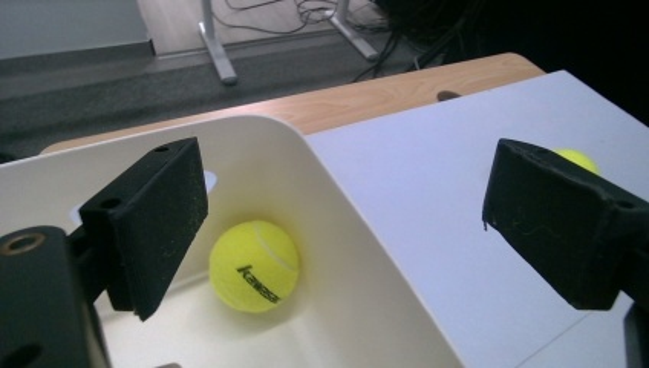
- the tennis ball at pixel x=253, y=256 how wide
- 6.0 cm
- Let me know the depth of the tennis ball at pixel x=253, y=256.
- 22.2 cm
